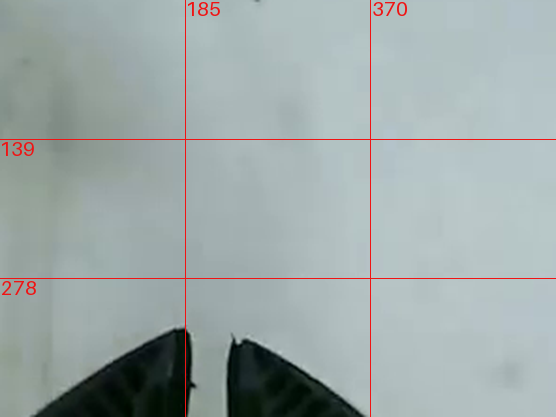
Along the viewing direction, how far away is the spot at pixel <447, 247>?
The depth is 16.8 centimetres.
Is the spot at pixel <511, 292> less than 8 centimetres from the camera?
No
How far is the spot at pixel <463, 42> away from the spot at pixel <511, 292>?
roughly 5.3 centimetres
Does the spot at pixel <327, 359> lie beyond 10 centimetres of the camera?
Yes
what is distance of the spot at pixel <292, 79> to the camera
It's 15.5 centimetres away.
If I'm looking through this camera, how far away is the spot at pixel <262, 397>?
Estimated at 11.8 centimetres.
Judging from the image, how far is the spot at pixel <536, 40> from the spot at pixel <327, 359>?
Around 7.8 centimetres, point to point.
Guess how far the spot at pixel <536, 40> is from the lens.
Approximately 14.9 centimetres.
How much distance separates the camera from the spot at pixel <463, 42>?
The depth is 15.0 centimetres.
